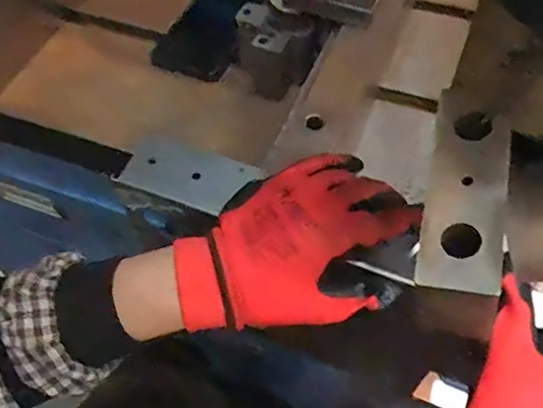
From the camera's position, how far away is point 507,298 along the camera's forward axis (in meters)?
0.29

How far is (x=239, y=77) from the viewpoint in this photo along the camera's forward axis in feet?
1.67

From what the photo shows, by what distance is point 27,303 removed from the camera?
29.8 cm

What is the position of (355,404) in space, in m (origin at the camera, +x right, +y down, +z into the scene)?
(0.148, 0.351, 0.938)

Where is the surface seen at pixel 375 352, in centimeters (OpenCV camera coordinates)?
(17.4, 24.8, 88.9)

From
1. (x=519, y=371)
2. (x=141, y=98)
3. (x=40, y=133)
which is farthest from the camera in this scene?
(x=141, y=98)

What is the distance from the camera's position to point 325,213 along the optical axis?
298 mm

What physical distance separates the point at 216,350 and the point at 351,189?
54.5 centimetres

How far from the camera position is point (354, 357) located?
89.4 centimetres

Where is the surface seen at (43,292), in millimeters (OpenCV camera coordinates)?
(-129, 50, 301)

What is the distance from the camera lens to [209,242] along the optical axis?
0.31 metres

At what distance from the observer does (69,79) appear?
1.650 feet

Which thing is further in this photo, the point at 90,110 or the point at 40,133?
the point at 90,110

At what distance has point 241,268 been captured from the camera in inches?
11.66

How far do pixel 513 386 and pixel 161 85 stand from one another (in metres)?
0.44

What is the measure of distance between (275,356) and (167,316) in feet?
2.04

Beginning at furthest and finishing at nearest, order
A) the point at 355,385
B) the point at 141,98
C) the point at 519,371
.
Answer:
the point at 355,385 → the point at 141,98 → the point at 519,371

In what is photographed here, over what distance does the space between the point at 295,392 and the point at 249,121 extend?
560mm

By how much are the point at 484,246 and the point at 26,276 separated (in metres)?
0.26

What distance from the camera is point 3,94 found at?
546mm

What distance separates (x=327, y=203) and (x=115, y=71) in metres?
0.31

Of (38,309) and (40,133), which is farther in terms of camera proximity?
(40,133)
